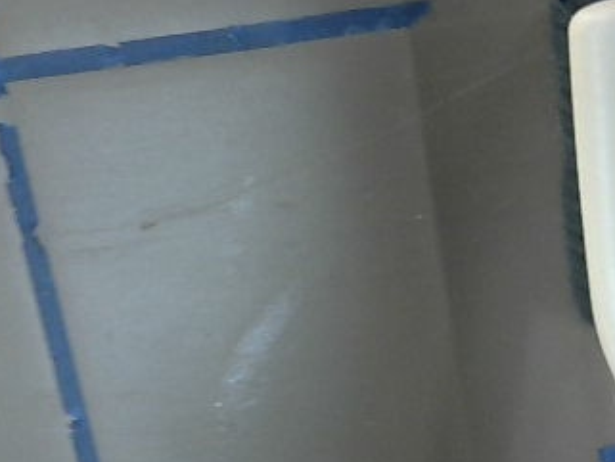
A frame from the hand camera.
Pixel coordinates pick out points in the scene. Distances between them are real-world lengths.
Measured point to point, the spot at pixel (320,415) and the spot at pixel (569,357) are 12.4 cm apart.
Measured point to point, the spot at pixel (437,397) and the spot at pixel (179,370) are 12.6 cm apart.
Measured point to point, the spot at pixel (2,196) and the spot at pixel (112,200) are 4.9 cm apart.
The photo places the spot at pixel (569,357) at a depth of 41.6 cm.
